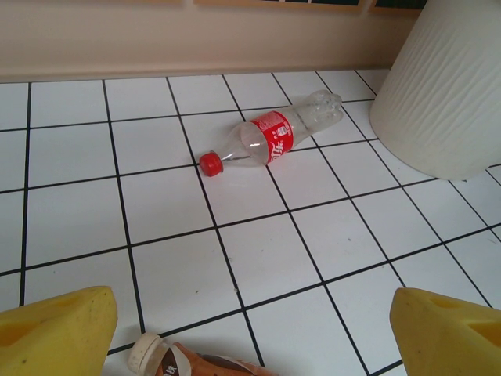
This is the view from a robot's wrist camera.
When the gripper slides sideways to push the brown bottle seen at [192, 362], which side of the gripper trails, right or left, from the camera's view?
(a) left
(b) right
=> b
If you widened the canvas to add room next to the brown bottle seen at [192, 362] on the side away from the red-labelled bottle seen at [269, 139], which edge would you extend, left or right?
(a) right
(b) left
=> b
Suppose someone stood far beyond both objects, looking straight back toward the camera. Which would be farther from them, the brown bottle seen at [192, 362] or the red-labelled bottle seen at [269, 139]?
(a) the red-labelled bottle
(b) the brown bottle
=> b
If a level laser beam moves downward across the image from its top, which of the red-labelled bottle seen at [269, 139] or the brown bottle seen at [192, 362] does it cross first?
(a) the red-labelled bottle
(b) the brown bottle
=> a
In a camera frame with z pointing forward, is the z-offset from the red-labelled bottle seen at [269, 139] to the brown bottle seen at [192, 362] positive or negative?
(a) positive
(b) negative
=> b
